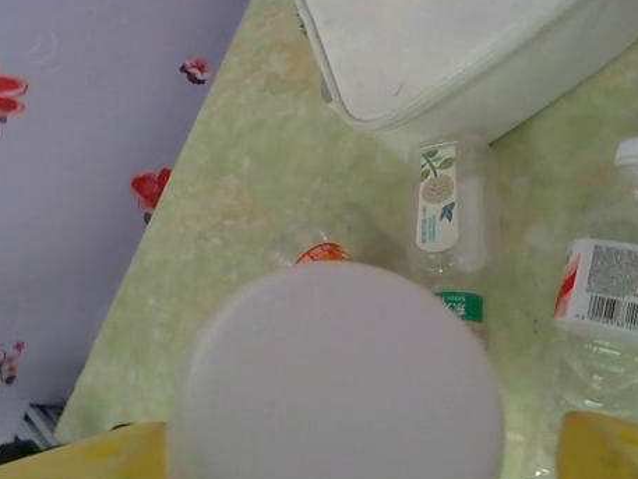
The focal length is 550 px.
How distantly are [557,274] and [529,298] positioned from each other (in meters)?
0.025

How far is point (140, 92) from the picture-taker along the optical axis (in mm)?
724

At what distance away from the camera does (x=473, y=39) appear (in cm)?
35.7

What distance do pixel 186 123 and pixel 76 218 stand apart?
0.640ft

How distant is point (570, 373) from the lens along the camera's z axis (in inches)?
12.45

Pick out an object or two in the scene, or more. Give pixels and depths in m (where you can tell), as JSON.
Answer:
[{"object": "white cap", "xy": [339, 405], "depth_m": 0.078}, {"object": "orange cap", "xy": [321, 254]}, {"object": "green-labelled bottle", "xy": [451, 217], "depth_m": 0.365}]

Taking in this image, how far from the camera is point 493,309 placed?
0.387 metres

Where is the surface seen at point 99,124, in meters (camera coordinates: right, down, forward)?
(-0.275, -0.144, 0.700)

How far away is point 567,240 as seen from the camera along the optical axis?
0.368m

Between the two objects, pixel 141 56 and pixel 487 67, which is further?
pixel 141 56

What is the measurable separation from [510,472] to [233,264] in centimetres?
33.6

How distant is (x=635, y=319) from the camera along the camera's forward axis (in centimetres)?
27.5

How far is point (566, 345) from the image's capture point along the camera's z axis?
31.1 cm

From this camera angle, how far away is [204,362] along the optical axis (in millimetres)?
78

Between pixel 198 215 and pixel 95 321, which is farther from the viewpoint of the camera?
pixel 95 321

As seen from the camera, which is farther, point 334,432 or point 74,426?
point 74,426

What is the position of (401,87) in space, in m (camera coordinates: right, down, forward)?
(0.059, -0.109, 0.383)

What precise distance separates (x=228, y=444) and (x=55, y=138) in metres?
0.685
